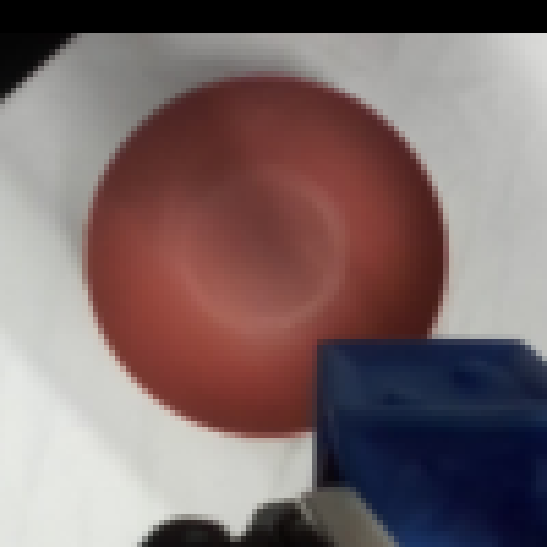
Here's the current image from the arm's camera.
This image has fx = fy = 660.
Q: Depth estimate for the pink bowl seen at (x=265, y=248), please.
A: 37.6 cm.
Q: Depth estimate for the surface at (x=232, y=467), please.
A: 39.4 cm.
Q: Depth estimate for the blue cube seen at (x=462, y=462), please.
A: 11.8 cm.
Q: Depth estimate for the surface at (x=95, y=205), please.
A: 31.2 cm.
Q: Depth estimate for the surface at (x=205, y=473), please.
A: 39.4 cm.
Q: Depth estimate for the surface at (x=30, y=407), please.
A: 38.6 cm.
